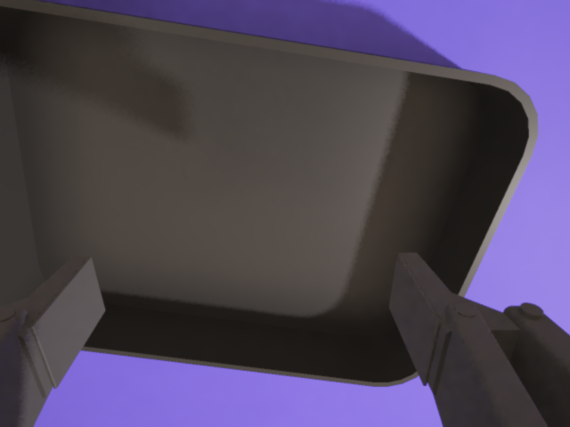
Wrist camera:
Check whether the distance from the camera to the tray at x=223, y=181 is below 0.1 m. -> No.
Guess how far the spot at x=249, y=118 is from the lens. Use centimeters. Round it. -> Close to 16 cm.
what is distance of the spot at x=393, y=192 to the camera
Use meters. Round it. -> Around 0.18 m.
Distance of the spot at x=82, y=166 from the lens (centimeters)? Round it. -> The depth is 17 cm.
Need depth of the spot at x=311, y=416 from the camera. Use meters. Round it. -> Approximately 0.25 m.
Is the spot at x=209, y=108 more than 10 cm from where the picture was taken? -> Yes.
